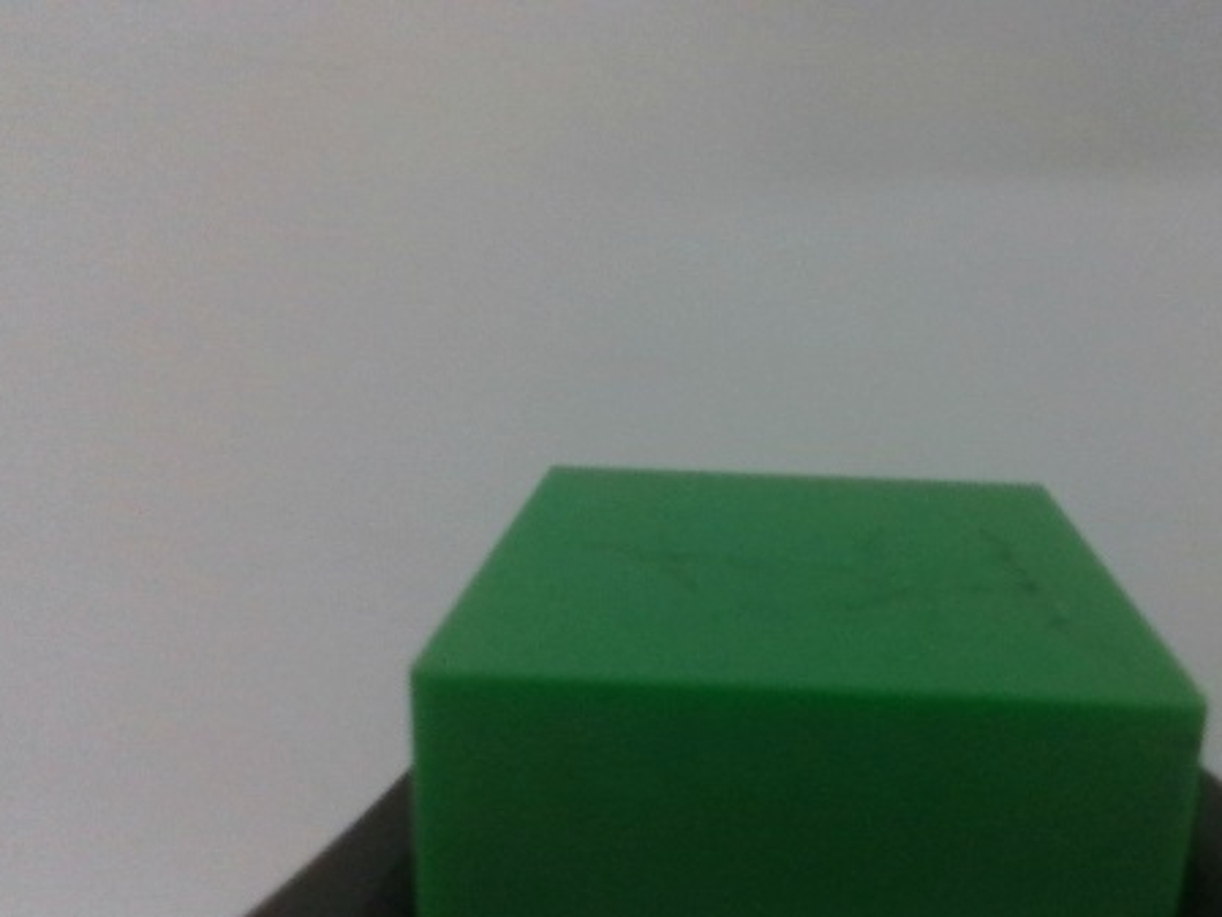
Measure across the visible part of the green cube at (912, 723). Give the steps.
Real size ~ 5.8 cm
Endpoints: (412, 723), (1201, 723)
Size in pixels = 1201 - 412 = 789 px
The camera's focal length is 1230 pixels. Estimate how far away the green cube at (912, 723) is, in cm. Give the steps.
Distance from the camera = focal length * real size / size in pixels = 1230 * 5.8 / 789 = 9.0 cm
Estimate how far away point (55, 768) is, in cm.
22.8
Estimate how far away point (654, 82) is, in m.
0.201
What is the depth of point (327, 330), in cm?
21.1
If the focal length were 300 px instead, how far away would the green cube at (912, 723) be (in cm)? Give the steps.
Distance from the camera = focal length * real size / size in pixels = 300 * 5.8 / 789 = 2.2 cm
